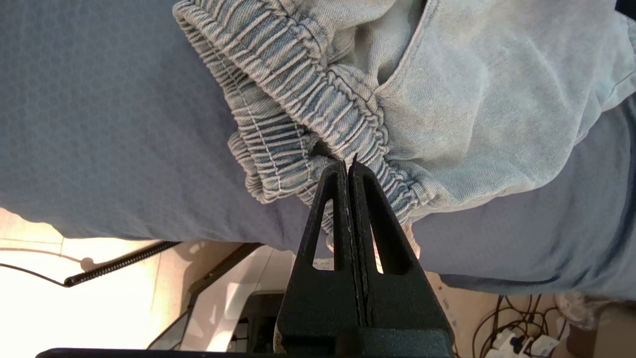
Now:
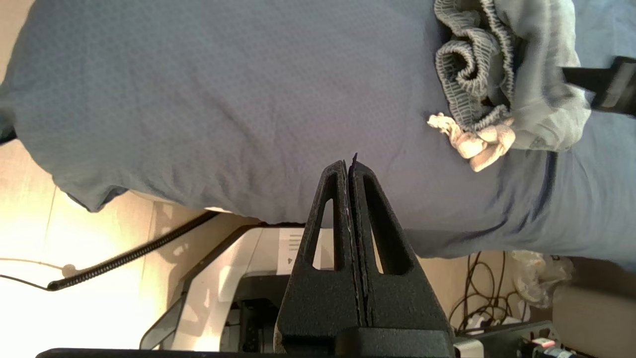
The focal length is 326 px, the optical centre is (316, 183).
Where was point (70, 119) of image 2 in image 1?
[14, 179]
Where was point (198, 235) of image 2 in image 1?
hidden
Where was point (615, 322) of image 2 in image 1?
out of view
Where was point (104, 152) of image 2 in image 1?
[62, 212]
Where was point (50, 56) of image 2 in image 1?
out of view
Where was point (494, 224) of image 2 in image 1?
[541, 279]
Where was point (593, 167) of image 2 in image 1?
out of view
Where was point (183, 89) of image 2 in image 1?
[149, 143]
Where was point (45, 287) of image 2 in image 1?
[62, 283]
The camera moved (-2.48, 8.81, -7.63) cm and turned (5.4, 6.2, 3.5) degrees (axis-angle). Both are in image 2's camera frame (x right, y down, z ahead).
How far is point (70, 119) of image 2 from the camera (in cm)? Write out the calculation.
Same point in image 1: (14, 179)
Lens distortion: small
Corrected for the turn = (14, 179) rotated by (-5.4, -6.2, -3.5) degrees = (-60, 233)
Shift in x = -60 - 70 = -130 px
Pixels from centre = -60 - 316 = -376 px
Depth = (focal length * move right - pixels from centre * move ahead) / shift = (326 * (-2.48) - (-376) * (-7.63)) / (-130) = (-808.48 - 2868.88) / (-130) = -3677.36 / (-130) = 28.3 cm
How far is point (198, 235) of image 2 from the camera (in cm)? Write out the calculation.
Same point in image 1: hidden, so can't triangulate
Depth: about 85.6 cm
